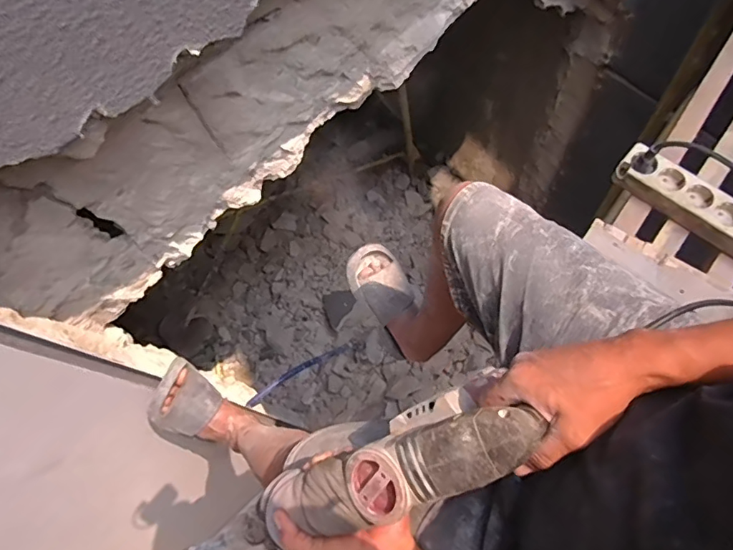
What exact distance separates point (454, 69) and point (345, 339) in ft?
4.544

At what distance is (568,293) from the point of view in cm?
54.7

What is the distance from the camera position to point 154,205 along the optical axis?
81.1 cm

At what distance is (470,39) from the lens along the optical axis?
6.780 feet

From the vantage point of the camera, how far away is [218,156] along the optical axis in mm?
826

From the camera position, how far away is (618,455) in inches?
14.19

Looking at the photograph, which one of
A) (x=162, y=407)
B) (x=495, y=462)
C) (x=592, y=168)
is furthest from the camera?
(x=592, y=168)

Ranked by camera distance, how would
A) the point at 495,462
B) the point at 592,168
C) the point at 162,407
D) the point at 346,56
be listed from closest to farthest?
1. the point at 495,462
2. the point at 346,56
3. the point at 162,407
4. the point at 592,168

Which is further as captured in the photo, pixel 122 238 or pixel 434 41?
pixel 434 41

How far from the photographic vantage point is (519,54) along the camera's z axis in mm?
1994

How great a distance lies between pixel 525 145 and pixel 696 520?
2.395 meters

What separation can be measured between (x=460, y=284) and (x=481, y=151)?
2103mm

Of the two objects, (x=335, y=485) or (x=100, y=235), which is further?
(x=100, y=235)

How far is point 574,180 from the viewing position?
215.2 cm

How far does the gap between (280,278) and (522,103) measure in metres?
1.545

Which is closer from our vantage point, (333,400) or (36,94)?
(36,94)

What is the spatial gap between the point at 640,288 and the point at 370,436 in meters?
0.366

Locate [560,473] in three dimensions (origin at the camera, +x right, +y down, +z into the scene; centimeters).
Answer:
(16.7, 17.0, 41.6)

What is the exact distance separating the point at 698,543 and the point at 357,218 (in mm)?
2661

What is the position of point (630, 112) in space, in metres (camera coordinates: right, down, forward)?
(0.920, -0.564, 1.671)

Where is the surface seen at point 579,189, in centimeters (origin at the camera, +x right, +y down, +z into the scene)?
(95.3, -38.2, 216.2)

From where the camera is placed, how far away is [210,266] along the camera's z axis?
287.0 centimetres

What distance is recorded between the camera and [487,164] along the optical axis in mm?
2666
